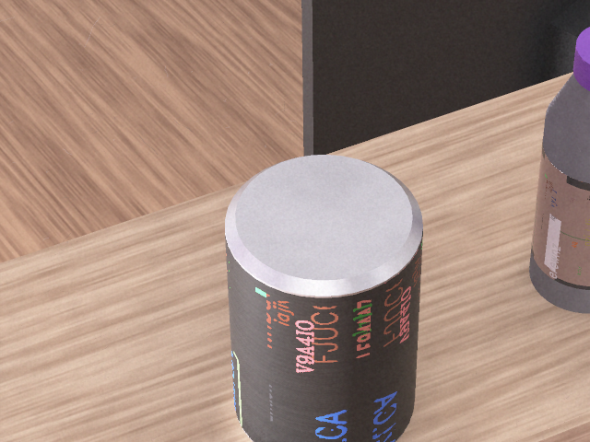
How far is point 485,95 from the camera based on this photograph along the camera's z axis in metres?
1.338

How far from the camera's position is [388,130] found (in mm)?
1251

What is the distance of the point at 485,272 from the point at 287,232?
0.530ft

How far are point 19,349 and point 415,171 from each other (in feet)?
0.663

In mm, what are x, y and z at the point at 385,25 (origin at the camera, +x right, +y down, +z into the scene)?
(55, -119, 1183)

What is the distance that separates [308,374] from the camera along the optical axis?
0.733 meters

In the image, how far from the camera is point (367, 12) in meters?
1.159

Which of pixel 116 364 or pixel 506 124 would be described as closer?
pixel 116 364

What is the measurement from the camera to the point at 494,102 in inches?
36.66

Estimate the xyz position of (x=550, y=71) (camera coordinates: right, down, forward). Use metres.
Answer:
(0.182, -0.107, 1.388)

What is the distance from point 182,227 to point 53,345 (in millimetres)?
87

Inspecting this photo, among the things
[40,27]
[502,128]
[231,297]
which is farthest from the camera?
[40,27]

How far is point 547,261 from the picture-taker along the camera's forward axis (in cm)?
82.6

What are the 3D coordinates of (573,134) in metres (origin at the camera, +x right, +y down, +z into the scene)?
(0.111, -0.034, 0.773)

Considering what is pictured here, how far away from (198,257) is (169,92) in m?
0.887

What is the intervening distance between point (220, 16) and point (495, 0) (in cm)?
56.7

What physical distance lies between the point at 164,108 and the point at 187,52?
0.077 m

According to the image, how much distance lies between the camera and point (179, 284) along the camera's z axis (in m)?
0.851

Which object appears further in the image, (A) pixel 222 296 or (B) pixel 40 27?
(B) pixel 40 27

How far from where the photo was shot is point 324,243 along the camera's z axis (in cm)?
71.4

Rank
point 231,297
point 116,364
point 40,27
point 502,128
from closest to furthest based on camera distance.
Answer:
1. point 231,297
2. point 116,364
3. point 502,128
4. point 40,27

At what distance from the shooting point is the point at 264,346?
2.403ft
